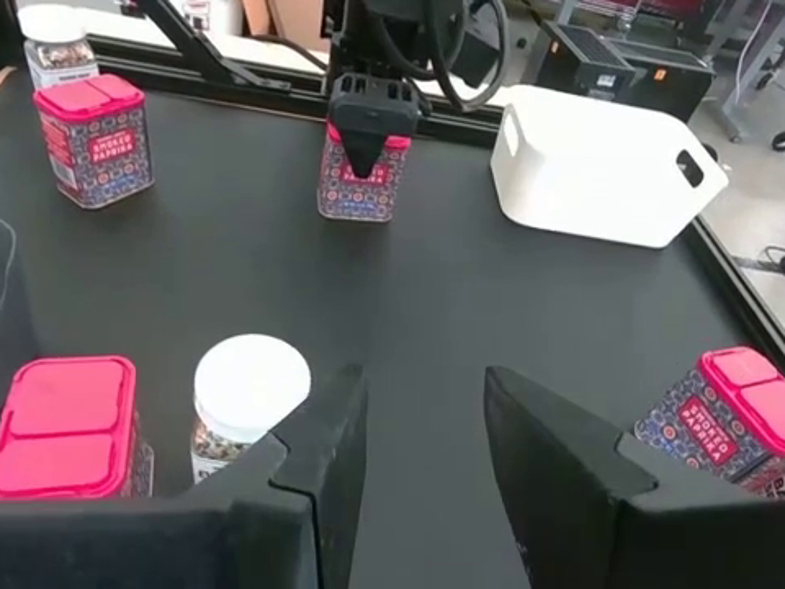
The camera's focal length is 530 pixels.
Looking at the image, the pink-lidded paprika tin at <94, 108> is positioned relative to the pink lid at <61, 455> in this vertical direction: up.
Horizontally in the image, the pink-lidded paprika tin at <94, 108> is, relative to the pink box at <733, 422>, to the left.
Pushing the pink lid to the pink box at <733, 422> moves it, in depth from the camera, farther
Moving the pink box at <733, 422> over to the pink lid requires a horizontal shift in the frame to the left.
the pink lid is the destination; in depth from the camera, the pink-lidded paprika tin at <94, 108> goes closer
